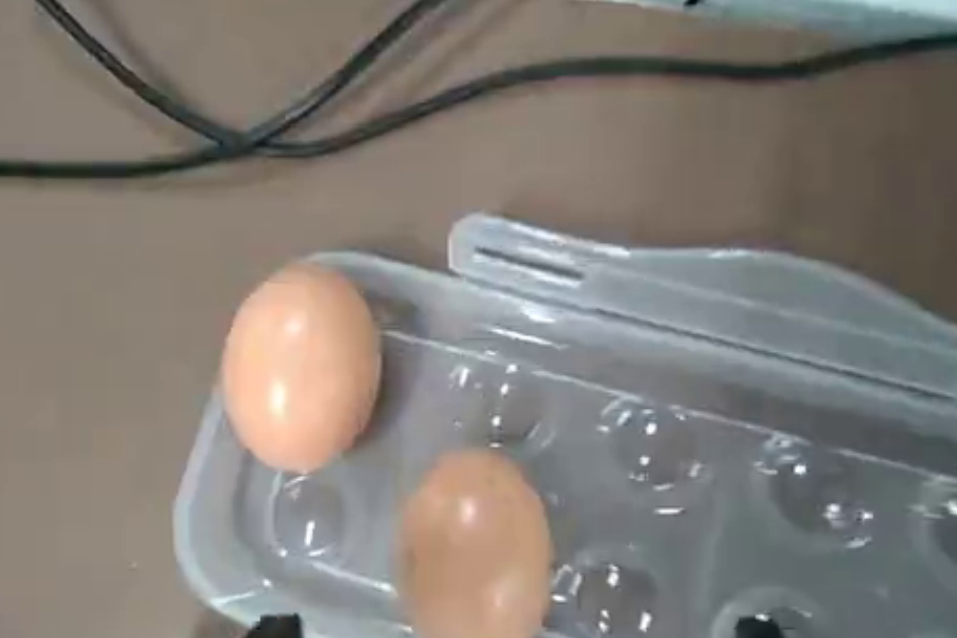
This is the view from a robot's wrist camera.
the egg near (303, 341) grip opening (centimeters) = 4.1
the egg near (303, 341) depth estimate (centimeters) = 21.7
